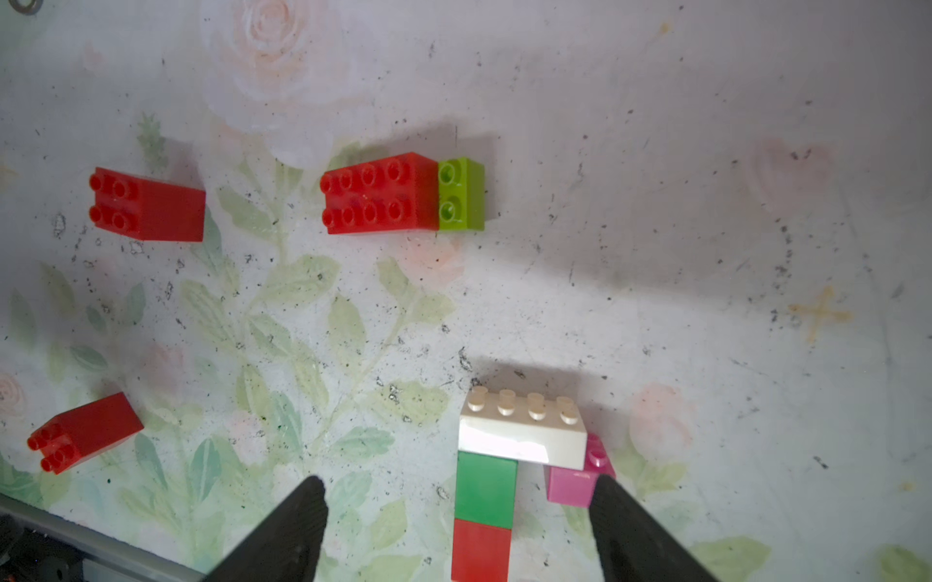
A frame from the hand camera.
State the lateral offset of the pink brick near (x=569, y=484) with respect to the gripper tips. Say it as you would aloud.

right by six centimetres

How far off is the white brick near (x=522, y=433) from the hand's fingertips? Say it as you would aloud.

eight centimetres

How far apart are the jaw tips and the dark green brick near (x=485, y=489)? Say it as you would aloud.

nine centimetres

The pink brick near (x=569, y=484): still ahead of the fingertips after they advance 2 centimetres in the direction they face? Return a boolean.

true

